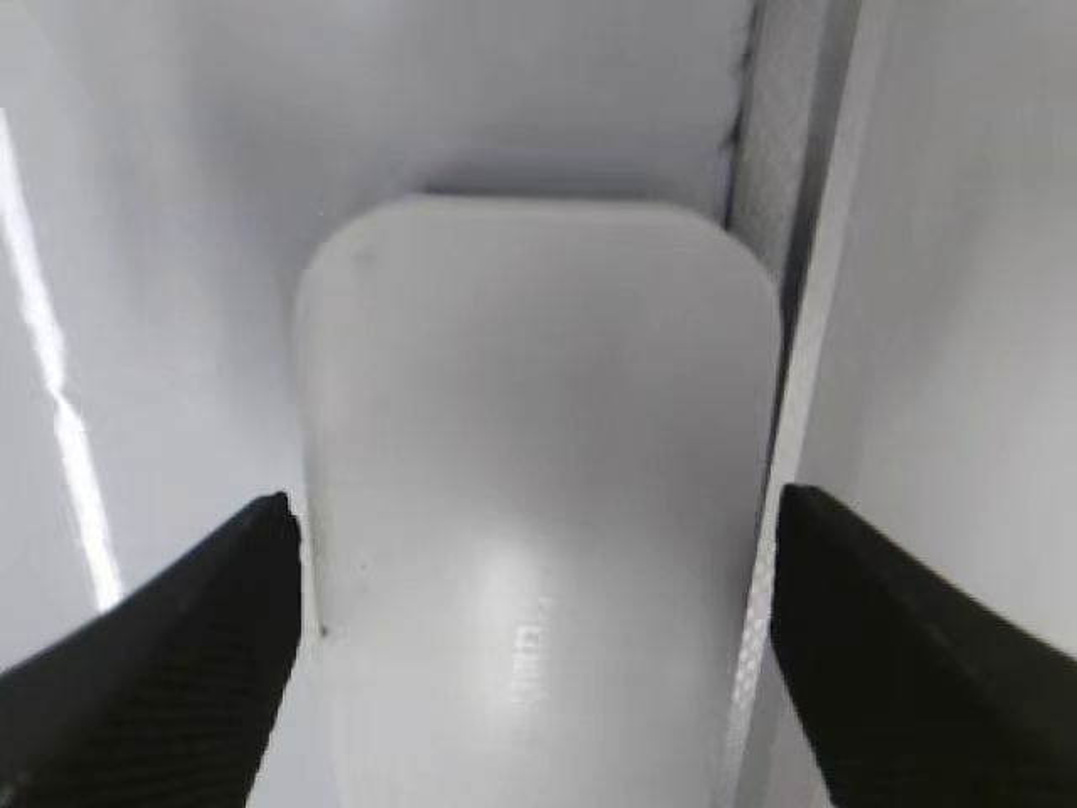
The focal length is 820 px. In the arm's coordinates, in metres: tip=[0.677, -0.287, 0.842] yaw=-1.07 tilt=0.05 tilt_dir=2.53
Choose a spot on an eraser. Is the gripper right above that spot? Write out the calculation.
Eraser: pixel (539, 389)
Where the gripper would land: (534, 546)
Gap right in the image ≈ 0.000 m
Gap up in the image ≈ 0.025 m
Image right, in the arm's axes = (cos(yaw), sin(yaw)) = (cos(-1.07), sin(-1.07)) = (0.480, -0.877)
Image up, in the arm's axes = (-sin(yaw), cos(yaw)) = (0.877, 0.480)
Move = gap right × image right + gap up × image up = 0.000 × (0.480, -0.877) + 0.025 × (0.877, 0.480) = (0.022, 0.012) m
Target = tip + move = (0.677, -0.287) + (0.022, 0.012) = (0.699, -0.275) m
Length of the move = √(0.022² + 0.012²) = 0.025 m
Lined up (within 0.02 m)? 0.025 ≥ 0.02, so no
